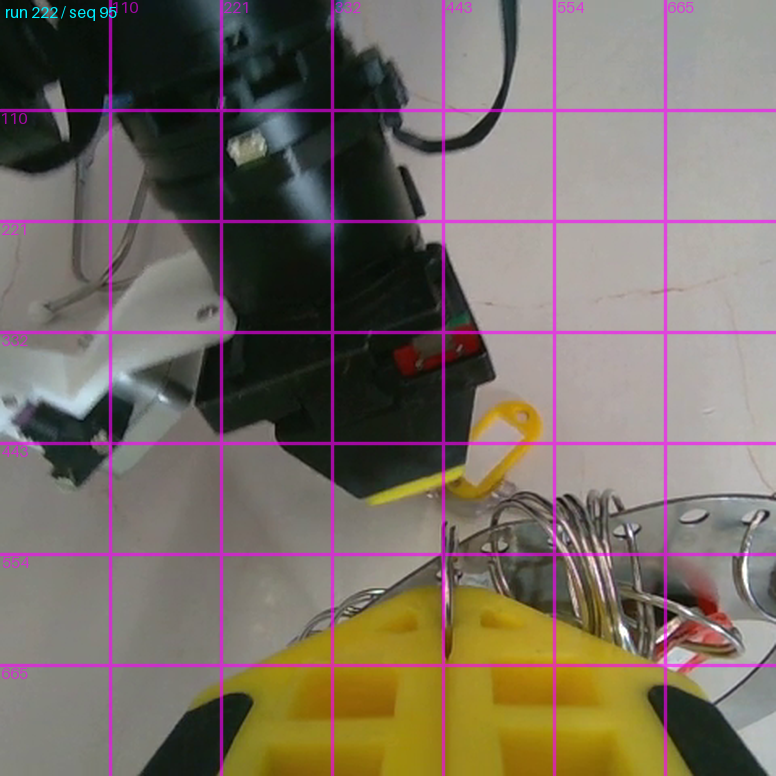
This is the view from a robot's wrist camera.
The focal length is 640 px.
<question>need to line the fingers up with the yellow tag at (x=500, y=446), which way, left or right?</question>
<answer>right</answer>
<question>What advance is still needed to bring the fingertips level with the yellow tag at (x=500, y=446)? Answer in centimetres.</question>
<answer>14.9 cm</answer>
